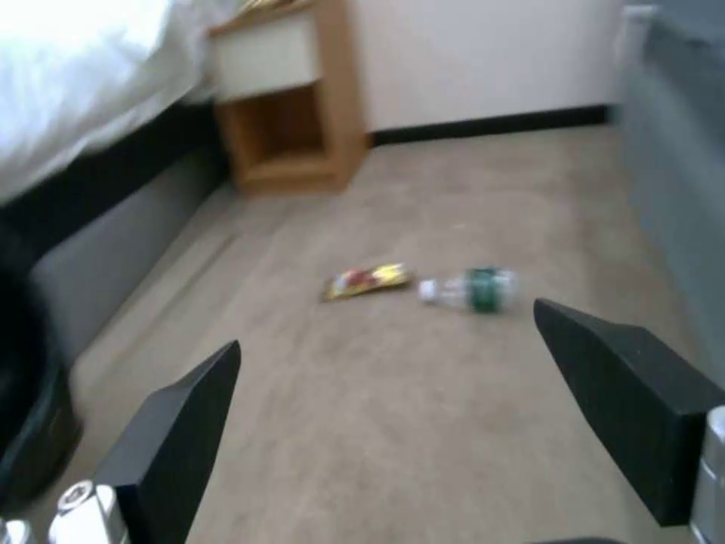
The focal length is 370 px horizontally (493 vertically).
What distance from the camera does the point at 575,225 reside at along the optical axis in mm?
834

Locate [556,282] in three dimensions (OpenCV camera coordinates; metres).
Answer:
(0.378, 0.022, 0.719)

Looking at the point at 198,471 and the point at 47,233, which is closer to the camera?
the point at 198,471

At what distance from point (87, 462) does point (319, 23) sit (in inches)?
37.79

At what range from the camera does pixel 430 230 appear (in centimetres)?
94.5

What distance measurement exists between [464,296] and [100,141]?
2.942 feet

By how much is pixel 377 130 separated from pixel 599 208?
2.655ft

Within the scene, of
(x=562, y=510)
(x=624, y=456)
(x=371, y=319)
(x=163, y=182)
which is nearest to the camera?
(x=624, y=456)

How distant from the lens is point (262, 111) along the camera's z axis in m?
1.391

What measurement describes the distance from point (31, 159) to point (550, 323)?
99.4cm

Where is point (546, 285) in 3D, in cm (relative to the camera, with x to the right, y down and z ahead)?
(35.7, 2.7, 71.9)

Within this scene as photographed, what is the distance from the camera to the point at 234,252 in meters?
1.078

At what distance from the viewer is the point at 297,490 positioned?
1.742 feet

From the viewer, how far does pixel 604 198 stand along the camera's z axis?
0.884 metres

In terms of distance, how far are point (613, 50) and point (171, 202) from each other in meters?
1.399

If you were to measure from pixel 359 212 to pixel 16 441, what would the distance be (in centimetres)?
81.8

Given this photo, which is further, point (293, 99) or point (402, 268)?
point (293, 99)

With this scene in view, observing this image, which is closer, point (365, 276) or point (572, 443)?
point (572, 443)

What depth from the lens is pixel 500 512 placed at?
45.7 centimetres

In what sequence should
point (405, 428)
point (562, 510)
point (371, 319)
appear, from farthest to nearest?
point (371, 319)
point (405, 428)
point (562, 510)

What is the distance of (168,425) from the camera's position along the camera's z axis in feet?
0.292

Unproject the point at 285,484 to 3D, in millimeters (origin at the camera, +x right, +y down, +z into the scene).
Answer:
(-114, 239, 540)

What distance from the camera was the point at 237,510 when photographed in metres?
0.528
